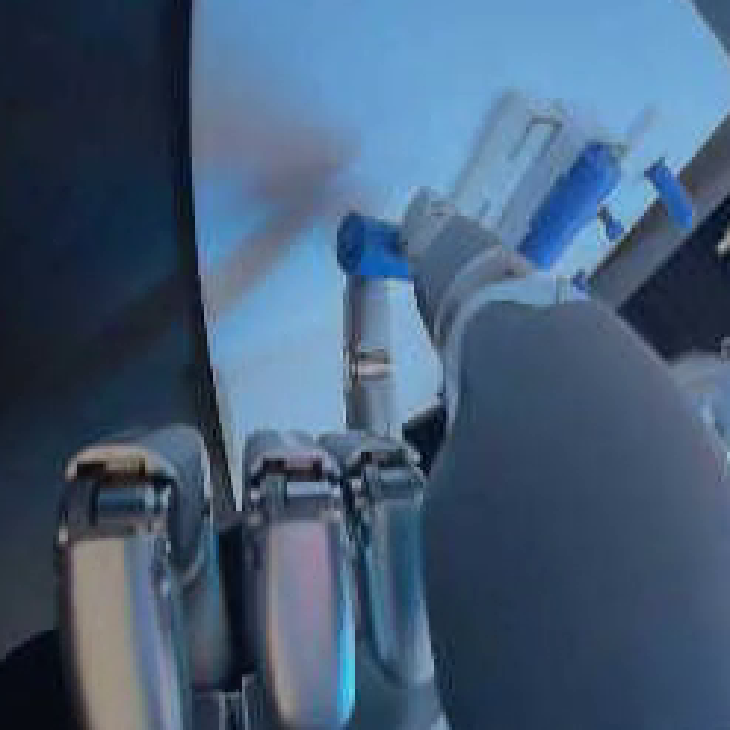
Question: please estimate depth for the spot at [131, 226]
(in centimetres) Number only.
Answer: 10.7

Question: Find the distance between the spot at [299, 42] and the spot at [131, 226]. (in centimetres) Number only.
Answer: 6.3

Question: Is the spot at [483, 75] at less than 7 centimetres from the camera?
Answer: no

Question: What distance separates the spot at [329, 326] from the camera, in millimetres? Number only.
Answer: 200

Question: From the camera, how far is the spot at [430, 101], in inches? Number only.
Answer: 4.8

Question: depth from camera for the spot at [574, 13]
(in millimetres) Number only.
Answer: 109

